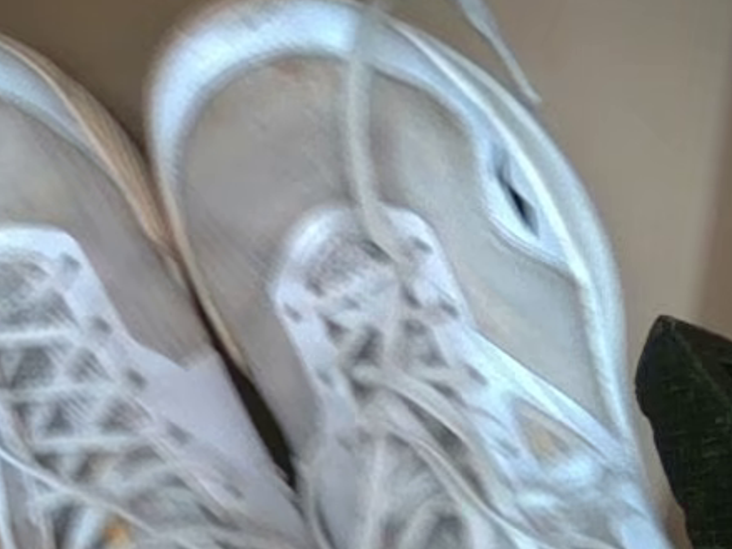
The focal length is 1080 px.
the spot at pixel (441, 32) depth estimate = 34.2 cm.
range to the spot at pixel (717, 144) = 35.6 cm.
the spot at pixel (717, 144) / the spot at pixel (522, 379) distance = 10.0 cm.
